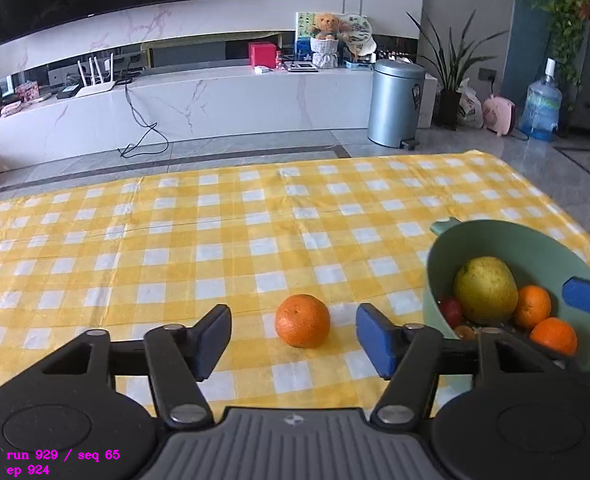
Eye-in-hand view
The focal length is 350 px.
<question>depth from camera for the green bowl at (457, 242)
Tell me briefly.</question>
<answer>Approximately 12.3 inches.</answer>
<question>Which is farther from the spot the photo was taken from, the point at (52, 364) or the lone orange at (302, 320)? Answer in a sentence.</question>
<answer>My answer is the lone orange at (302, 320).</answer>
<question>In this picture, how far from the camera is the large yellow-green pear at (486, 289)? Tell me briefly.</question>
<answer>About 11.3 inches.</answer>
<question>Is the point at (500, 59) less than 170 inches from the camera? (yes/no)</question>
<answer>yes</answer>
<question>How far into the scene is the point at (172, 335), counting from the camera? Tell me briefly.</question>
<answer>Somewhere near 3.9 inches.</answer>
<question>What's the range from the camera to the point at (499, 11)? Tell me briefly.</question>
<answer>Maybe 67.6 inches.</answer>
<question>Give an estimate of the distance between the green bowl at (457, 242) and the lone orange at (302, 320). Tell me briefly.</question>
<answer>About 6.5 inches.</answer>
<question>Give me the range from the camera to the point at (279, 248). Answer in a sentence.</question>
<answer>It's about 16.0 inches away.</answer>
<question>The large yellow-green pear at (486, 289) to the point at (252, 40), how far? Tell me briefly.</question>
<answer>Straight line: 71.5 inches.</answer>
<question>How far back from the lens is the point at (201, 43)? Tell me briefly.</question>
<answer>Looks like 63.6 inches.</answer>
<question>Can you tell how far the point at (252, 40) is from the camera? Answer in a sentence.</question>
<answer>The camera is 65.7 inches from the point at (252, 40).</answer>
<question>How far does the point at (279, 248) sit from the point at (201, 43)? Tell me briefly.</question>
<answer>Close to 65.7 inches.</answer>
